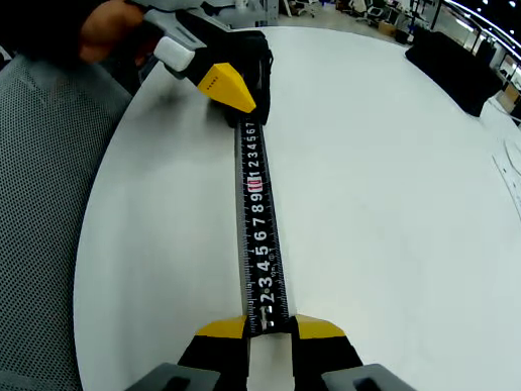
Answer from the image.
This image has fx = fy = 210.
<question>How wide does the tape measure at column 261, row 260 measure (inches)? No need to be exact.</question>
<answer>approximately 1 inch</answer>
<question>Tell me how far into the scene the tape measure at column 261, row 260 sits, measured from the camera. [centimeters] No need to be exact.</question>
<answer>approximately 13 centimeters</answer>
